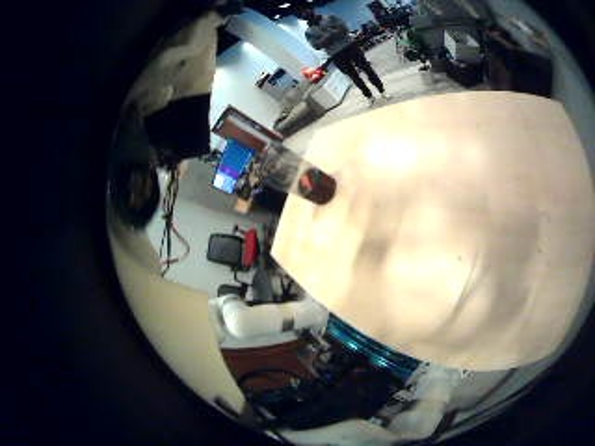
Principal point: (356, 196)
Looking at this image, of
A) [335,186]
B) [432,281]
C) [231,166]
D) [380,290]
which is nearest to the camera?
[432,281]

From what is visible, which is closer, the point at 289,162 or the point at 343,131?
the point at 289,162

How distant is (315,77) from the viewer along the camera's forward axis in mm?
2127

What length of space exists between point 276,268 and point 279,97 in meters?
4.201

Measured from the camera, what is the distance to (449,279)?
0.713 ft

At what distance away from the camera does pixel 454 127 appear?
0.313 m

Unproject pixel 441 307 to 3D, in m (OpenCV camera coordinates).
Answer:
(0.167, 0.221, 0.201)

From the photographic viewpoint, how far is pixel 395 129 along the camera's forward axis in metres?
0.437

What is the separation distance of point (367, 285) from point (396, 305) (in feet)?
0.288

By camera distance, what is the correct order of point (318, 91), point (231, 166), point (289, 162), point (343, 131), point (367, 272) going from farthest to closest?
point (318, 91)
point (231, 166)
point (343, 131)
point (289, 162)
point (367, 272)

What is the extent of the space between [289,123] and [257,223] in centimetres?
233.2

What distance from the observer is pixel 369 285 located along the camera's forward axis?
306 millimetres

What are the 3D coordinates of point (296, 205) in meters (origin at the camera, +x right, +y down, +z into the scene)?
(-0.284, 0.041, 0.617)

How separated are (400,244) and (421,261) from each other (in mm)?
59

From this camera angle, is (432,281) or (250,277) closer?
(432,281)

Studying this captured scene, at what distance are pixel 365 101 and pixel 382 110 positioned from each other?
179.6 centimetres

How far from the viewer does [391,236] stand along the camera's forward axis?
0.322 m

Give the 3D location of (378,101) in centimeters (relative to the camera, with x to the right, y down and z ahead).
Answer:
(29.7, -135.3, 172.8)

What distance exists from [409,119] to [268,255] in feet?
8.241

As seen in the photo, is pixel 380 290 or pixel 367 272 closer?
pixel 380 290

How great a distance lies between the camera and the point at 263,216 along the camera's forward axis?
221.7 centimetres

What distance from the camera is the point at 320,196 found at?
0.458m

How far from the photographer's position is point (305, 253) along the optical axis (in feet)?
1.549
